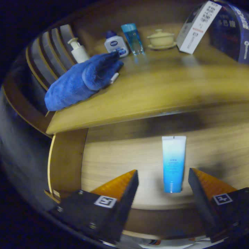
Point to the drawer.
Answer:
(112, 155)

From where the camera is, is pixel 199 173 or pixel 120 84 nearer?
pixel 199 173

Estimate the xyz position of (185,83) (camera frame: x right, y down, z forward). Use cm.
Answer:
(8.3, -7.1, 13.9)

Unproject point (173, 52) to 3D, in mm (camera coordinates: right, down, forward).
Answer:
(104, -217, 217)

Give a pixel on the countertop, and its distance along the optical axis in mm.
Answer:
[167,93], 140 mm

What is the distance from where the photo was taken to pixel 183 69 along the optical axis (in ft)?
0.527

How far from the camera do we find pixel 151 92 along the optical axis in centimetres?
15.2

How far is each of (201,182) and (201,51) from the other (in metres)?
0.343

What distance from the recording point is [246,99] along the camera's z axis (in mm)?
81

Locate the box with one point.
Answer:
[236, 31]

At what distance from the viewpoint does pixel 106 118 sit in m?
0.159

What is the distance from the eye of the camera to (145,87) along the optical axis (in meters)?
0.162

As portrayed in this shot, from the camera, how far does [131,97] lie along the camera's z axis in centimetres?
16.2

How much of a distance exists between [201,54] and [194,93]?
18.0 cm

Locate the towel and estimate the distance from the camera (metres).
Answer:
(81, 81), 0.167 metres

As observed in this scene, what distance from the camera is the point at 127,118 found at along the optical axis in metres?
0.150

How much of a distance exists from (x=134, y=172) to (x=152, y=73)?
187 millimetres

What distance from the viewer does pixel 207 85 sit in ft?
0.394

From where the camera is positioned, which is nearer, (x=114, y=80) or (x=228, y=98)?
(x=228, y=98)

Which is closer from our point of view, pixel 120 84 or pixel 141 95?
pixel 141 95

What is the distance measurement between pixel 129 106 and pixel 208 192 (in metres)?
0.147
